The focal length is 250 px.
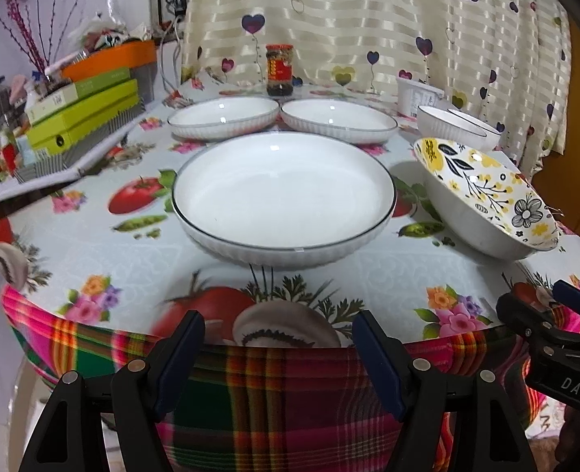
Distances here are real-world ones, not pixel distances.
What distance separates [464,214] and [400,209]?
0.230 ft

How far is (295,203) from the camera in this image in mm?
207

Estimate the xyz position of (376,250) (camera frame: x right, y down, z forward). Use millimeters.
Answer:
(63, 10, 174)

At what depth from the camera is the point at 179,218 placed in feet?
0.483

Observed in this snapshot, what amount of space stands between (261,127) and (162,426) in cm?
34.1

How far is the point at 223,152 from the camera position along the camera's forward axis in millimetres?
230

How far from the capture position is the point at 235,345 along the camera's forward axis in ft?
0.390

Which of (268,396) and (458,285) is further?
(458,285)

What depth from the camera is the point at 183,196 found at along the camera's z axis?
18.3cm

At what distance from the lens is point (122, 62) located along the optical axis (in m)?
0.419

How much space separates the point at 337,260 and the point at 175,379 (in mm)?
126

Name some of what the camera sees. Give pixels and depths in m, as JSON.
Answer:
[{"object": "large white plate", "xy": [284, 200], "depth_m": 0.210}, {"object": "crowded counter", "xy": [74, 256], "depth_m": 0.159}]

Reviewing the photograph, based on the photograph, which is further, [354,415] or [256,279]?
[256,279]

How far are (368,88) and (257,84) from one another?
0.348 meters

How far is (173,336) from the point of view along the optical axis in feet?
0.275

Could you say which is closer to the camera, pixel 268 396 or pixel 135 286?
pixel 268 396

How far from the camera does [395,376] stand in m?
0.065

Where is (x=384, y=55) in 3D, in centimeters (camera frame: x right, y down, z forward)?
(29.4, -55.3, 57.7)
